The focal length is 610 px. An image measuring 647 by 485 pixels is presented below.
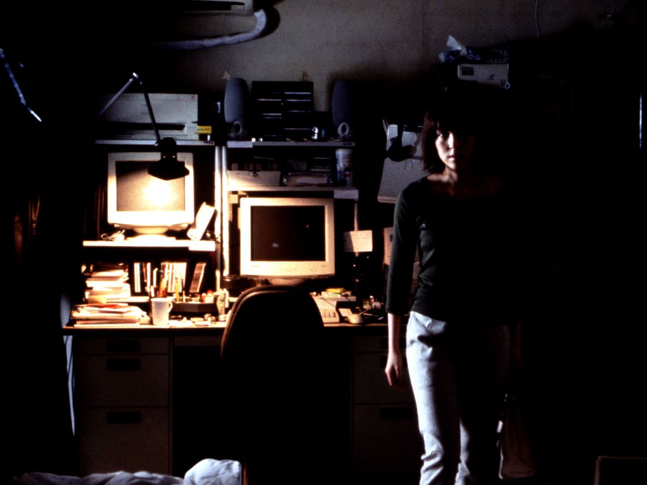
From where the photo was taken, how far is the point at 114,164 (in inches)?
121

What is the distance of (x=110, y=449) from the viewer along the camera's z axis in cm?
279

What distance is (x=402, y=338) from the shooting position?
2.92m

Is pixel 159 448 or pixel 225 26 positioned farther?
pixel 225 26

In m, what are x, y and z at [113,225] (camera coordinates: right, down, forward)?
(-1.09, -0.09, 3.15)

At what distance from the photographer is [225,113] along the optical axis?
10.4 feet

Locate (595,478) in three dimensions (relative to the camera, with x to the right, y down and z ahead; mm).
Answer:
(1243, 1081, 2814)

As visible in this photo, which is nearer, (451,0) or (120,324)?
(120,324)

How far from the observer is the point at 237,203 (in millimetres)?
3296

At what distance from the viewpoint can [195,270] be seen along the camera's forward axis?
3.18 meters

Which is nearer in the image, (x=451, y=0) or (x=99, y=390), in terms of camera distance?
(x=99, y=390)

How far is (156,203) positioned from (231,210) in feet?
1.33

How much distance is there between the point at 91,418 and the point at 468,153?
2.08 m

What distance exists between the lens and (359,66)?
3.51m

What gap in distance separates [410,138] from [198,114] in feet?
3.66

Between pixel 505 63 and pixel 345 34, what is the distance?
0.94 meters

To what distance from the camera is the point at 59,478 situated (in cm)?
178

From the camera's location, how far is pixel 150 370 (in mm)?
2803

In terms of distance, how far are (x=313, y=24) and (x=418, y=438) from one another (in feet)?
7.57

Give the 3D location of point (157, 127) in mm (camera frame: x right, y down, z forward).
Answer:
(-837, -581, 3077)

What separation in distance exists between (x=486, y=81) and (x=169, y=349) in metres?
2.04
